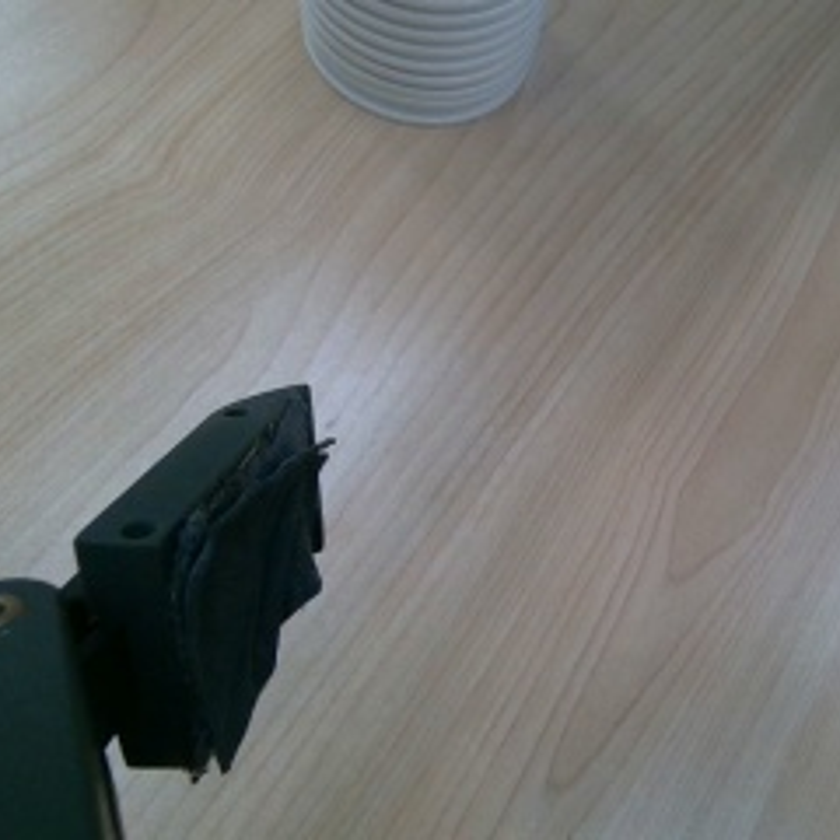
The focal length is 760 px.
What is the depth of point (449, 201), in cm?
22.1
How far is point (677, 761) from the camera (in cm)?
18.2
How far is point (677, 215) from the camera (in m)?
0.235
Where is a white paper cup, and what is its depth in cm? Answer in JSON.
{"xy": [425, 61], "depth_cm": 20.6}
